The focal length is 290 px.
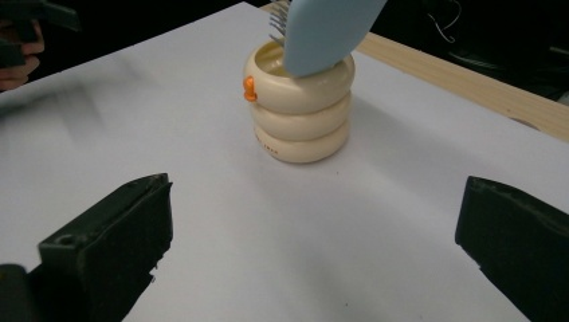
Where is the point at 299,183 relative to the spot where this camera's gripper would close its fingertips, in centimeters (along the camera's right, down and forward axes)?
(0.7, 1.5, 17.7)

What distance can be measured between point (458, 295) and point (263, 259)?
147mm

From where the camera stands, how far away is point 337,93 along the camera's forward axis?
0.806 ft

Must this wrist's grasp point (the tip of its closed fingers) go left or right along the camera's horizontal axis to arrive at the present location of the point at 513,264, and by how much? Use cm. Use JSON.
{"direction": "right", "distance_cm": 4.6}

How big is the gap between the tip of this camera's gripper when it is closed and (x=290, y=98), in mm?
140

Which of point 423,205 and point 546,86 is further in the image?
point 546,86

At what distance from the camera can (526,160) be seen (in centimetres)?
28.3

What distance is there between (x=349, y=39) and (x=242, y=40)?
0.346 m

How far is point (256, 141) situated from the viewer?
0.334 metres

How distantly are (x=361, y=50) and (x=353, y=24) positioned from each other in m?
0.329

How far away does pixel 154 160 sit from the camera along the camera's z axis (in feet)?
1.081

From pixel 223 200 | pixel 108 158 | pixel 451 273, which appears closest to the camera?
pixel 451 273

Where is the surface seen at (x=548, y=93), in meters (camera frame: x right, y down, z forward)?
(1.227, -0.315, 1.346)

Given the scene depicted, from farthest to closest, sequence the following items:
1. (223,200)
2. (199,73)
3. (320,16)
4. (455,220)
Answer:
(199,73), (223,200), (455,220), (320,16)

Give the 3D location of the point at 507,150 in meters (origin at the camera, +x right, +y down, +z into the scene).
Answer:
(0.226, -0.010, 0.292)

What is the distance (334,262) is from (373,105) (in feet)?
0.677

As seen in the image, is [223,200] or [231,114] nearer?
[223,200]

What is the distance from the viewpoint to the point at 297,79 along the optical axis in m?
0.236

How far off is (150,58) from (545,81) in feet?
5.766

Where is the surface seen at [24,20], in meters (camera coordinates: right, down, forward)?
(-0.322, -0.174, 0.361)

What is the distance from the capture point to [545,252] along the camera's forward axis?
0.062 meters

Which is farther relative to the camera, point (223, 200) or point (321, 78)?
point (223, 200)

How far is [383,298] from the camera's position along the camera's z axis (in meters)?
0.213

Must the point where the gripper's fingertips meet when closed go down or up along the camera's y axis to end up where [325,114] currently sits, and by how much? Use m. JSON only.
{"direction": "up", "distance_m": 0.047}

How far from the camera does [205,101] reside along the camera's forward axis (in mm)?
395

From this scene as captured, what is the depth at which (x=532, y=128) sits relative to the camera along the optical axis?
1.105 feet

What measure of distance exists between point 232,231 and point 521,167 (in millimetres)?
280
